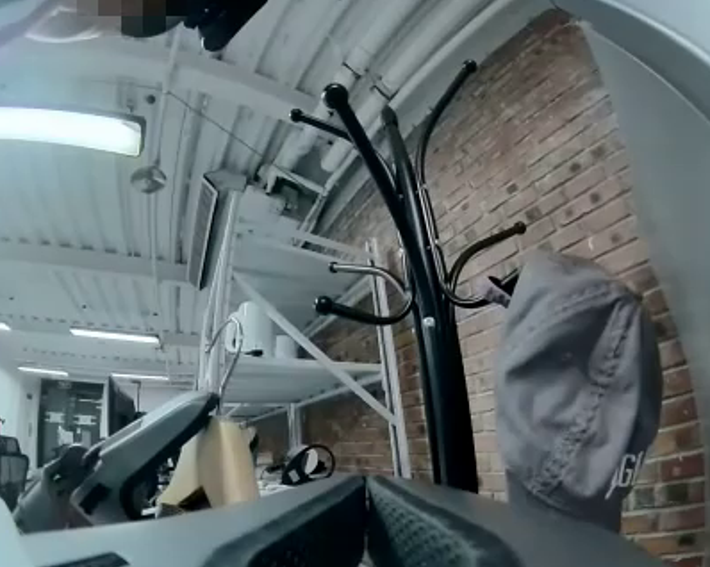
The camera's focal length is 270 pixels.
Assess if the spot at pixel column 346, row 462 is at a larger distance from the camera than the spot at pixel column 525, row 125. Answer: Yes.
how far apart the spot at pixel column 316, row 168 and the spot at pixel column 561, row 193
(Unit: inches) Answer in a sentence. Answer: The spot at pixel column 316, row 168 and the spot at pixel column 561, row 193 sit about 50.6 in from each other.
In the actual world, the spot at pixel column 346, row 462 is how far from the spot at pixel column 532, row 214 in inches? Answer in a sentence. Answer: In the real scene, the spot at pixel column 346, row 462 and the spot at pixel column 532, row 214 are separated by 53.1 in, point to point.
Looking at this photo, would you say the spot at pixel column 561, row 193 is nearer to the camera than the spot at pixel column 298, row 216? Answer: Yes.
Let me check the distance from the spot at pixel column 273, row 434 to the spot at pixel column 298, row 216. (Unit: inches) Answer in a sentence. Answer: A string stretched from the spot at pixel column 273, row 434 to the spot at pixel column 298, row 216 would measure 66.1 in.
